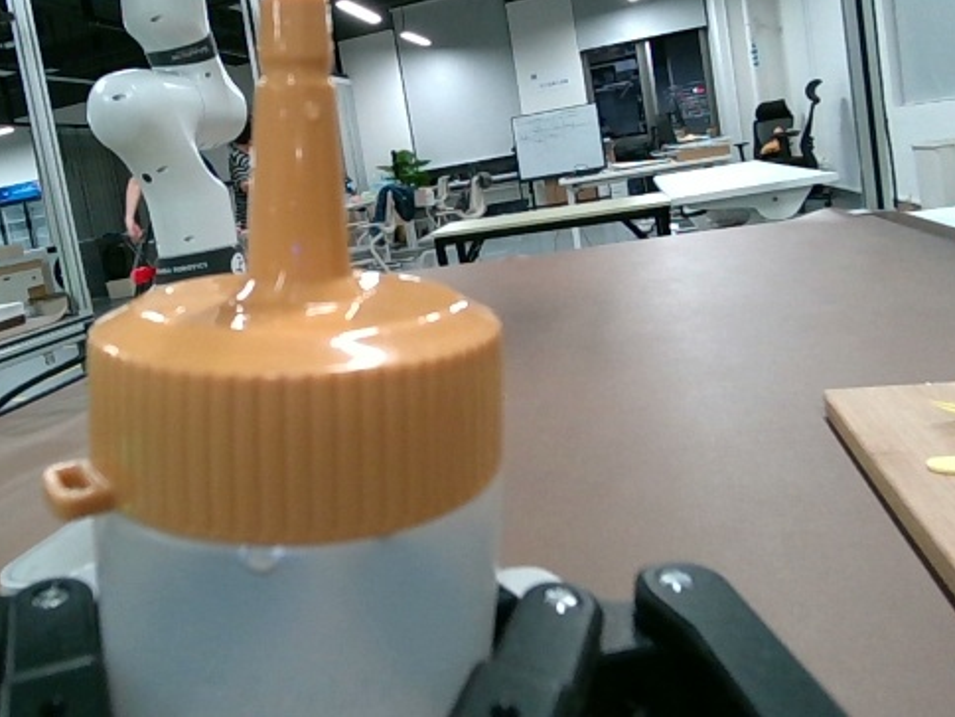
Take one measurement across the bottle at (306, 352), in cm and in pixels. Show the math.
Real size ≈ 5.2 cm
Endpoints: (89, 352), (500, 352)
Size in the image = 500 - 89 = 411 px
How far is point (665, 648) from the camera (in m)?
0.10
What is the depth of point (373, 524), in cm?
8.7
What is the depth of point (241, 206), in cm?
109.6
